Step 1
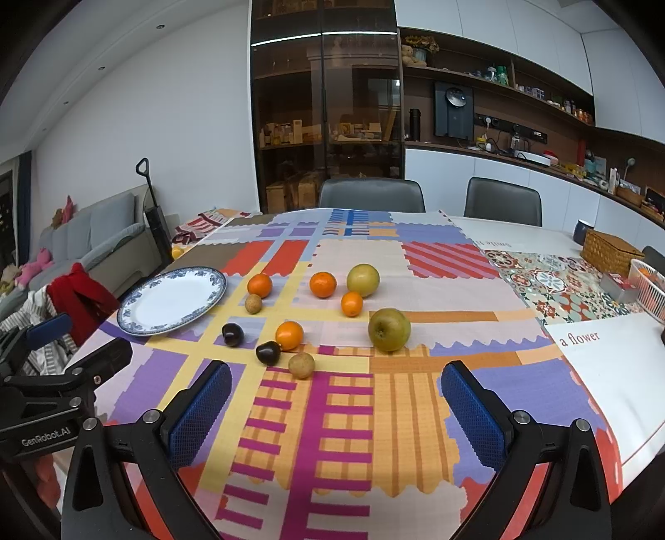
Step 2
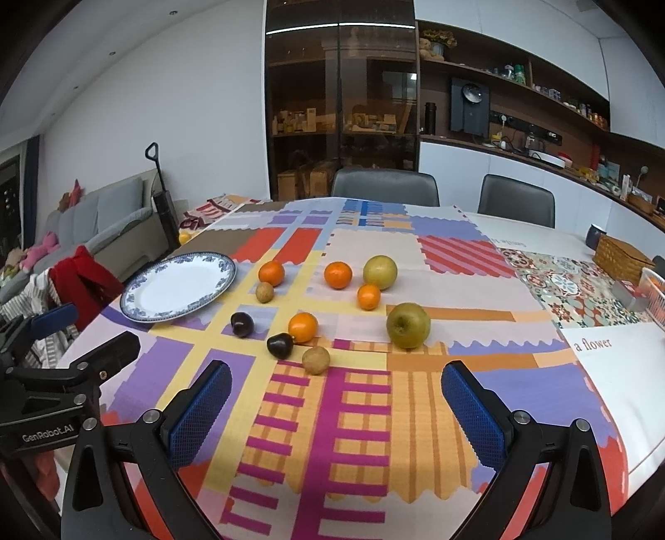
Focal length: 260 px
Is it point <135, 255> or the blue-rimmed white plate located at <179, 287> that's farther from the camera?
point <135, 255>

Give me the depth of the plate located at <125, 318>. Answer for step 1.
approximately 32.0 centimeters

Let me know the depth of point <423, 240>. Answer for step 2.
approximately 53.3 centimeters

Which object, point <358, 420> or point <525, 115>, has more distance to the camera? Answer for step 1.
point <525, 115>

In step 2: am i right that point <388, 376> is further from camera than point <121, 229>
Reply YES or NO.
NO

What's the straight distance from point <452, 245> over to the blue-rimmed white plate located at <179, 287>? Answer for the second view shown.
approximately 54.5 centimeters

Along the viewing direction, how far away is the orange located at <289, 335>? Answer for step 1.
approximately 28.5 centimeters

